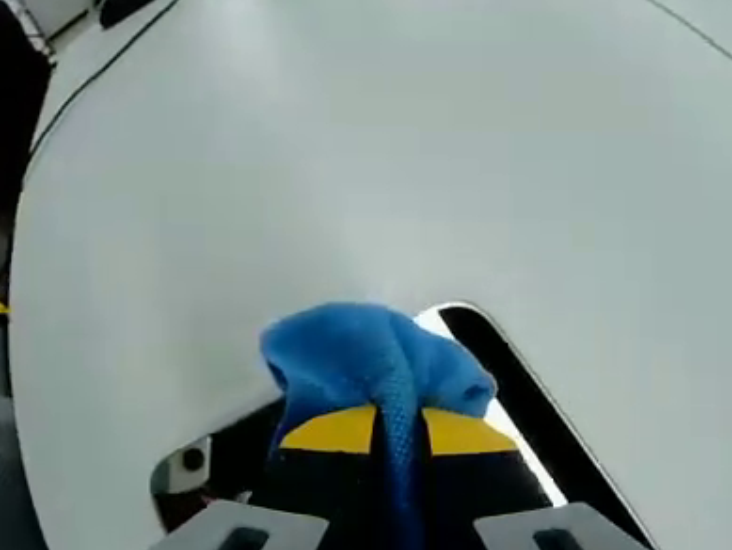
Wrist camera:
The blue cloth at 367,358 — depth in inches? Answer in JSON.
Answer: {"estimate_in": 4.7}
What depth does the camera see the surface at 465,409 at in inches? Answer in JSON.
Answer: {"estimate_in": 4.7}
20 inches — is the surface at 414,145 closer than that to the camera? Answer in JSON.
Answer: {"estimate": true}
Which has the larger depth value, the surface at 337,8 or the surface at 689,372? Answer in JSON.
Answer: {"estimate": "surface at 337,8"}
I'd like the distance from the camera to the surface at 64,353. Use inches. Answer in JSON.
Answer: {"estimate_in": 7.0}
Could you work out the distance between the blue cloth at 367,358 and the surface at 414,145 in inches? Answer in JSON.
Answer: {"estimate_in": 4.5}
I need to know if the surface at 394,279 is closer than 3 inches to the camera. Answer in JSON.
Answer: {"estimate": false}
